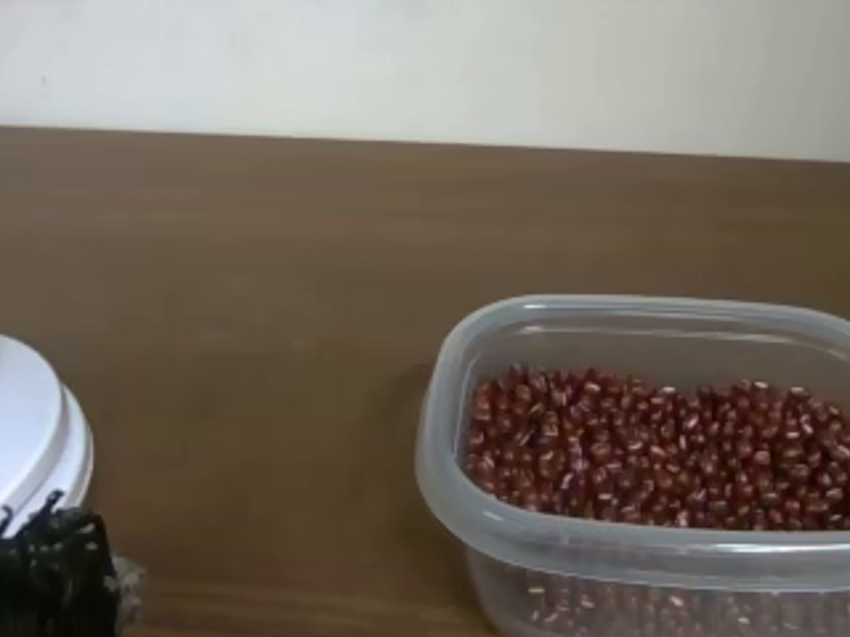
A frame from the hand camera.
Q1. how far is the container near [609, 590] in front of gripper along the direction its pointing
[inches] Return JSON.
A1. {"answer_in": 4.2}

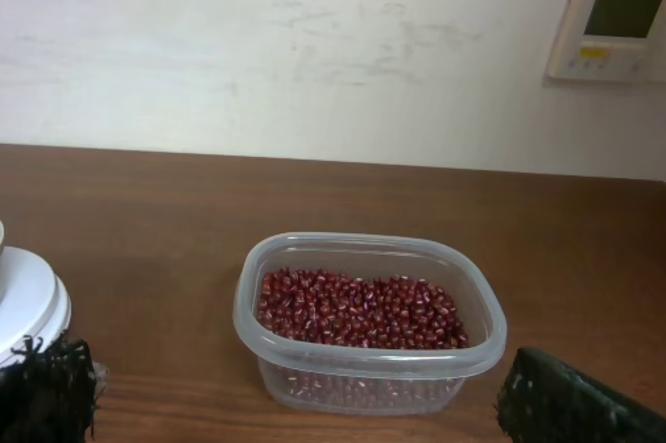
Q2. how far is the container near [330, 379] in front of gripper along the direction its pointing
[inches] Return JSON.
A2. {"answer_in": 4.2}

